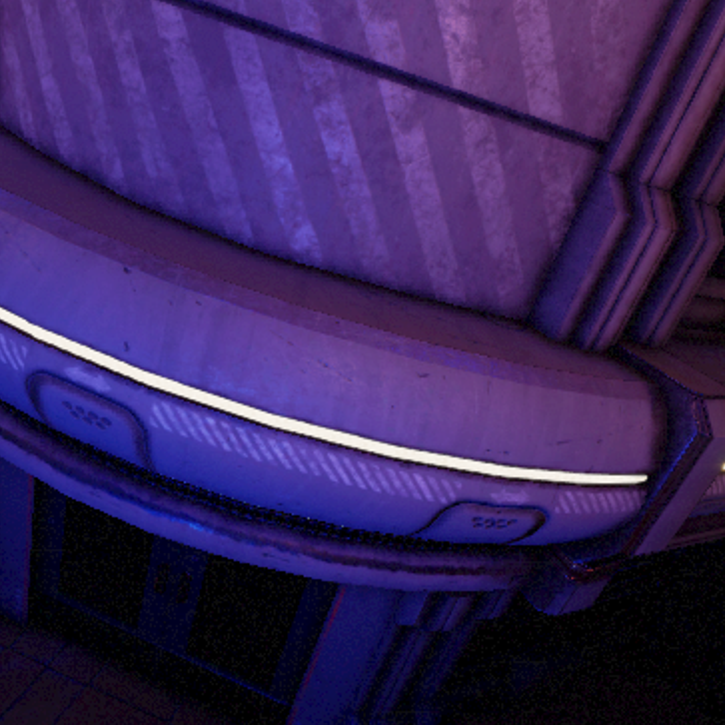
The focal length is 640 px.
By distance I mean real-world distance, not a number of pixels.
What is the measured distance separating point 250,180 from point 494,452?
74.2 inches

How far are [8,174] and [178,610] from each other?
392cm

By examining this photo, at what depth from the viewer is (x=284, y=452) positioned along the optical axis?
297 cm

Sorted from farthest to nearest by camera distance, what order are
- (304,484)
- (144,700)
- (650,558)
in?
1. (650,558)
2. (144,700)
3. (304,484)

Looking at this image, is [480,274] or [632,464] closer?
[632,464]

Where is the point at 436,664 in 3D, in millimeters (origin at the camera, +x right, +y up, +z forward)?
(661, -2701, 5419)

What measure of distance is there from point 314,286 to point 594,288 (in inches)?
63.0

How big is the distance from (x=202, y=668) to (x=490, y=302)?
445cm

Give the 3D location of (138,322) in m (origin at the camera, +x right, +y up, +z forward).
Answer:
(-1.01, 0.16, 2.91)

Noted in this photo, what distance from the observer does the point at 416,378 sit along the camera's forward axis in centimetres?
299

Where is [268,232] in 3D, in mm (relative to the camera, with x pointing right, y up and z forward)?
(-506, 675, 3540)

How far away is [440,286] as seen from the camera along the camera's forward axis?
12.3 feet

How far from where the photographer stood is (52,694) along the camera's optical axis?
18.4ft

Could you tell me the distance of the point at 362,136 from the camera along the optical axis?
3.37m

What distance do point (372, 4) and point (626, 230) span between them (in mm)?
1715

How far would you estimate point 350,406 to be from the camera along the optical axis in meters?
2.94

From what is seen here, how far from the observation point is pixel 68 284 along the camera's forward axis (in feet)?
9.71

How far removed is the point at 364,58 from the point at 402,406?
1.66 meters

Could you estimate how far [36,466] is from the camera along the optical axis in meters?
3.76

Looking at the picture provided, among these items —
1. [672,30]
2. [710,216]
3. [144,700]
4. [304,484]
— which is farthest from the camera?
[144,700]

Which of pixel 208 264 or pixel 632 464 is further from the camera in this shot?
pixel 632 464

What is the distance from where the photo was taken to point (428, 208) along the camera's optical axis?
354cm

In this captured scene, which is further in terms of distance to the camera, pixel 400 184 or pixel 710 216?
pixel 710 216
